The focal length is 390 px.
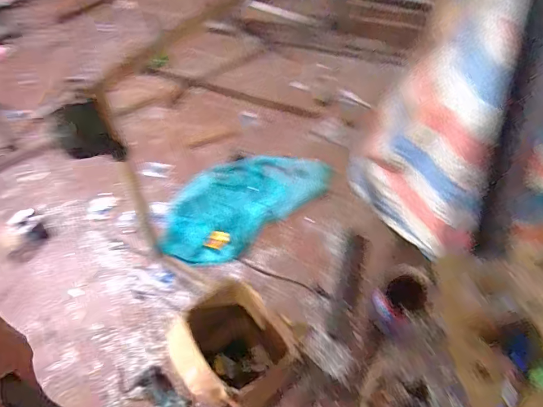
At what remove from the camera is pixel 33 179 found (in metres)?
1.849

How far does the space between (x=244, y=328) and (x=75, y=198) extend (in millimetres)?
1068

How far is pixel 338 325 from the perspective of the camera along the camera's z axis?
1.455 metres

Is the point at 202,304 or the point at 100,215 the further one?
the point at 100,215

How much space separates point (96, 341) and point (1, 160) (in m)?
1.226

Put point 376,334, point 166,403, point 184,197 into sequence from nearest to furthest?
1. point 166,403
2. point 376,334
3. point 184,197

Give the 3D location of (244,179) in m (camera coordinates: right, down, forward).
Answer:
(-0.131, -0.117, 1.878)

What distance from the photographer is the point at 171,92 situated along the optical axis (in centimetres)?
236.8

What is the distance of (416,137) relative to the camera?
4.444 feet

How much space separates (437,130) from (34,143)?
1.900 metres

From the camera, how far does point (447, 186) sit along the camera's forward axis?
134.1 centimetres

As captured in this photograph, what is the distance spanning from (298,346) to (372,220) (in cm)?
66.6

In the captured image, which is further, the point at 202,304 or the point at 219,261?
the point at 219,261

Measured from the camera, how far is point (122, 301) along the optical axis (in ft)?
4.882

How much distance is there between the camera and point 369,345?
1.364 meters

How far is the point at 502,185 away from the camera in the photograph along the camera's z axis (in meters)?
1.192

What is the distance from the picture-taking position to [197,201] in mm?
1825

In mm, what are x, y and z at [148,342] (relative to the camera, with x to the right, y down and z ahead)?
(-448, 504, 1371)

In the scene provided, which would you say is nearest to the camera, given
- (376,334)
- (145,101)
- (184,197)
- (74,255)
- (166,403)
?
(166,403)

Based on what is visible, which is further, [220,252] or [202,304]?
[220,252]

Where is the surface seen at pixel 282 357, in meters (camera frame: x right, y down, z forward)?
(0.033, 0.495, 1.251)

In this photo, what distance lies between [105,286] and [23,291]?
0.320 meters

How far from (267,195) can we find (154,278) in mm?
641
